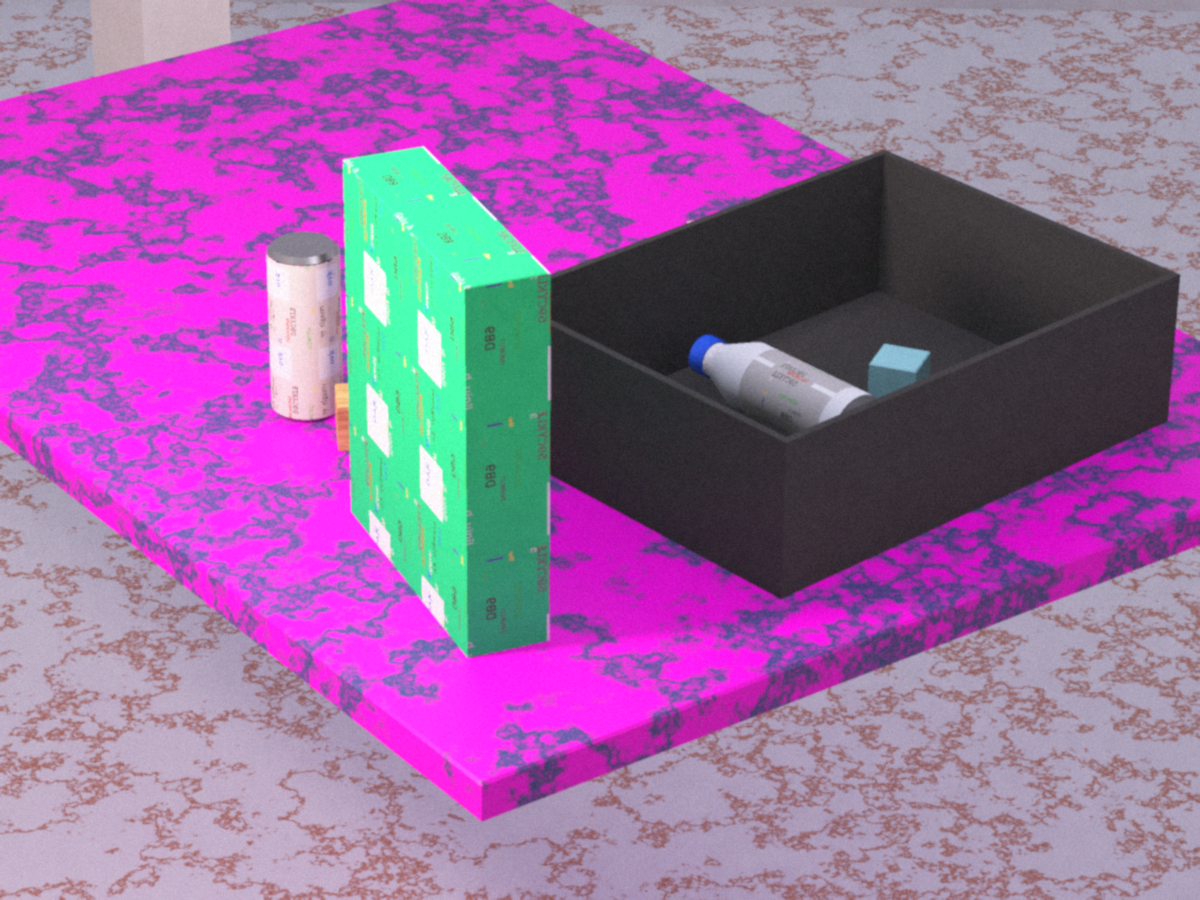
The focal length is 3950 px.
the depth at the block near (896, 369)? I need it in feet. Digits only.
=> 9.5
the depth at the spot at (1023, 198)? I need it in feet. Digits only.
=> 16.6
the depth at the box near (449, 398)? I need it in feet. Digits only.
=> 8.4
